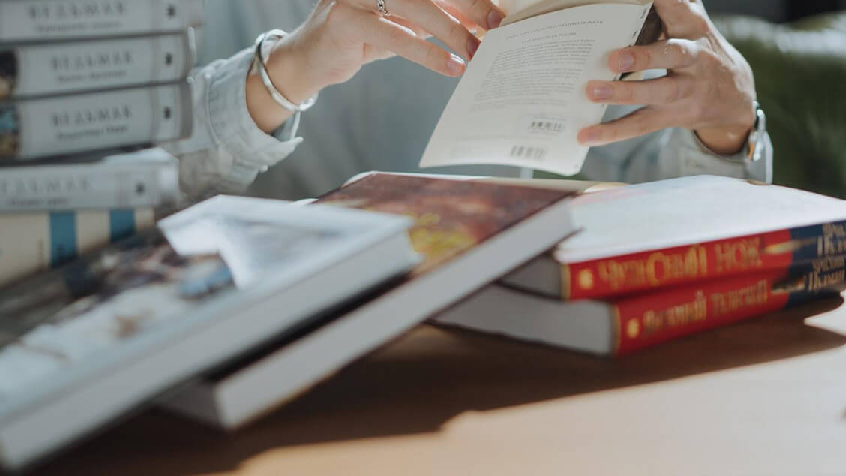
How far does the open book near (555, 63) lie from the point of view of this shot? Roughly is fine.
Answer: About 29 inches.
